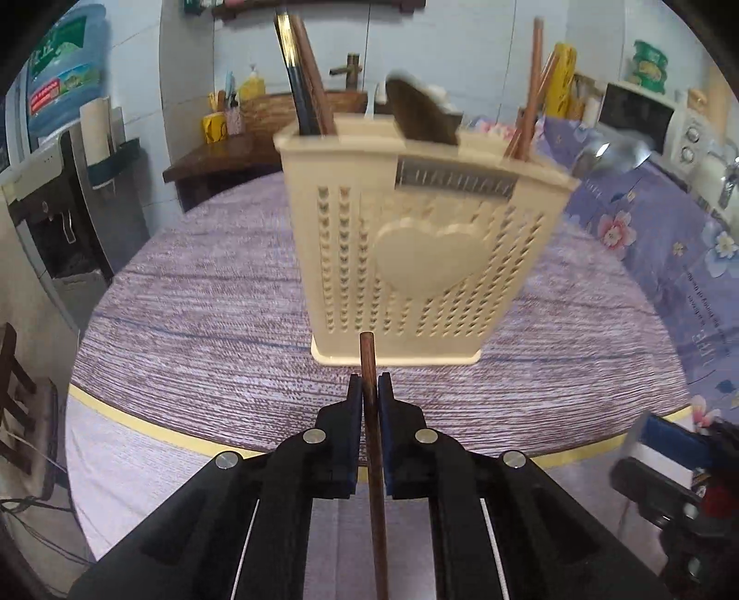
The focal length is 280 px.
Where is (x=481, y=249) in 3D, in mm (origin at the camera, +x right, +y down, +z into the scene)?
(55, -30, 130)

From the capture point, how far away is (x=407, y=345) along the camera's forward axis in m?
0.195

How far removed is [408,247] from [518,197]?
0.058 meters

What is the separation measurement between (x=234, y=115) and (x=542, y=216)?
1.050m

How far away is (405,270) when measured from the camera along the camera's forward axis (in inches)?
5.50

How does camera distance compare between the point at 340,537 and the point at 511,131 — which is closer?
the point at 340,537

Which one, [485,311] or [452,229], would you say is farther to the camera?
[485,311]

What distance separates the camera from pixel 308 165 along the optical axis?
0.098 metres

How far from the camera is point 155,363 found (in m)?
0.186

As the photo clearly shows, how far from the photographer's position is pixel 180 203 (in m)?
0.700

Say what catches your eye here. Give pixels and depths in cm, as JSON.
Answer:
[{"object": "round table", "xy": [208, 299], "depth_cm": 24.0}, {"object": "brown chopstick", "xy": [372, 438], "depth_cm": 11.7}, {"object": "cream plastic utensil holder", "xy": [416, 258], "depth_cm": 13.4}, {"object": "dark spoon", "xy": [422, 118], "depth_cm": 10.2}]

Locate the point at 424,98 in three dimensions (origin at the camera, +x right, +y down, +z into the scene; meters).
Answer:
(0.023, -0.092, 0.096)

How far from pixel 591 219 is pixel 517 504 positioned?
0.926 metres

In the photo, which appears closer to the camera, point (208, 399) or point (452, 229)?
point (452, 229)

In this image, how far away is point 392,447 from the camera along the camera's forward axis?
77 millimetres

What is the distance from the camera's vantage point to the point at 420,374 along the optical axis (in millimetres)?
205

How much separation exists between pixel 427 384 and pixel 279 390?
0.350 feet

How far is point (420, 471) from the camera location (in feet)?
0.231
